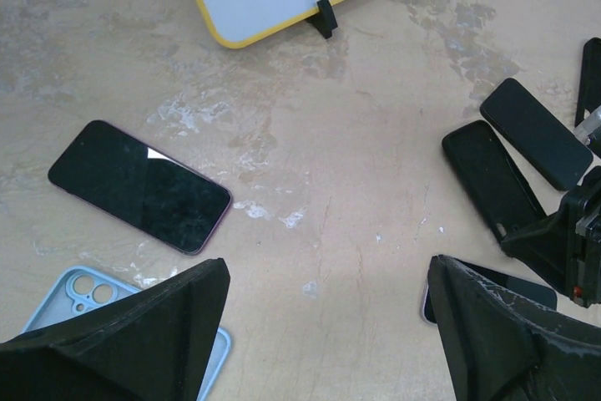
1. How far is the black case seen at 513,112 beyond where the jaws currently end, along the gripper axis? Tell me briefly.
Still 28.9 cm.
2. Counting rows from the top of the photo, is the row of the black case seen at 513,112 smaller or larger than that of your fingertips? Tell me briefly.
The row number is smaller for the black case seen at 513,112.
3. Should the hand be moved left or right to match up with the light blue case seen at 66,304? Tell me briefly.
Left, as far as I can tell.
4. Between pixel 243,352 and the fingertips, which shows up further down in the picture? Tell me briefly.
In the picture, pixel 243,352 appears further down.
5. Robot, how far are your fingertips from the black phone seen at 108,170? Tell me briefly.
27.5 cm away.
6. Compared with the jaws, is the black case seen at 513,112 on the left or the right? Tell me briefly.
I'd say right.
